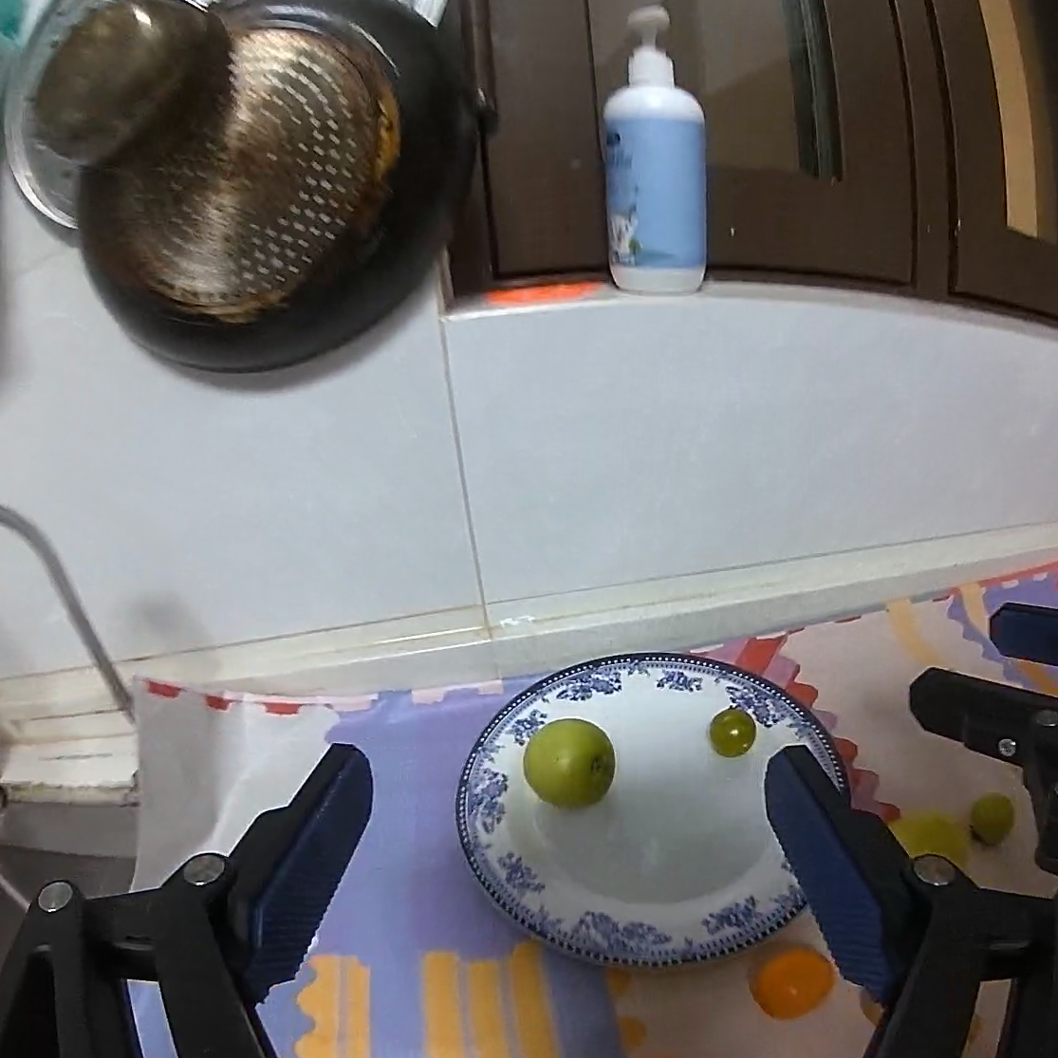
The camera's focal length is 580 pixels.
Q1. Looking at this image, is the small green fruit seen at (x=566, y=758) too wide for a gripper whose fingers open to 1.2 in? (Y/N)
A1. Y

Q2. How should the blue-rimmed white plate seen at (x=672, y=870) be displaced, using the camera's left/right, up/down and forward/back directions, so that it sits where the small green fruit seen at (x=566, y=758) is?
A2. left 2.1 in / up 2.2 in / forward 0.8 in

